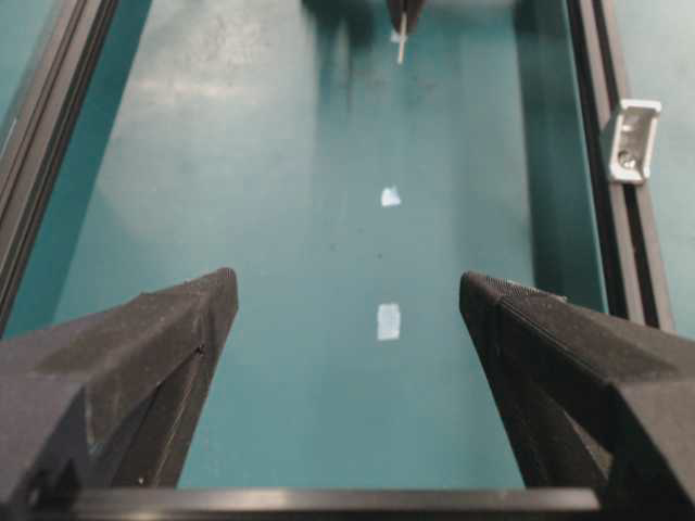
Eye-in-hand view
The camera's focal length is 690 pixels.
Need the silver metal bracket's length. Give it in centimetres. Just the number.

3.8

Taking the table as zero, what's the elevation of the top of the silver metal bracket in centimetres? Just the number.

6.3

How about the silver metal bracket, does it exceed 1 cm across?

yes

